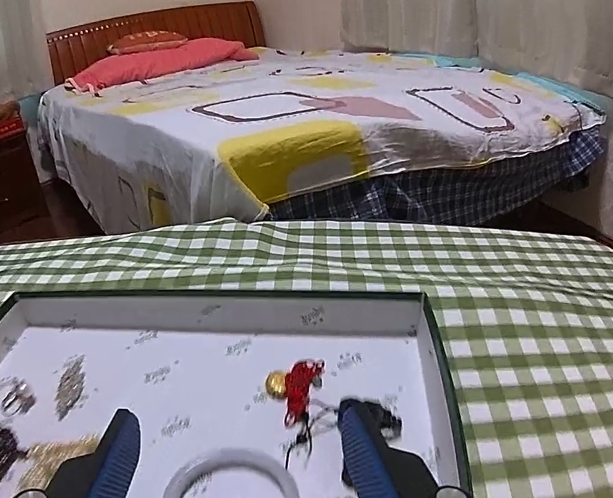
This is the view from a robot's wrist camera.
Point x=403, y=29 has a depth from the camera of one hundred seventy-two centimetres.
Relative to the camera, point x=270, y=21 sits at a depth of two hundred fifty-five centimetres.
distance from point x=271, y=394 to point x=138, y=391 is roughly nine centimetres
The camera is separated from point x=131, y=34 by two hundred thirteen centimetres.
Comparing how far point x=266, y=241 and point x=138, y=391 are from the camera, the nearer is point x=138, y=391.
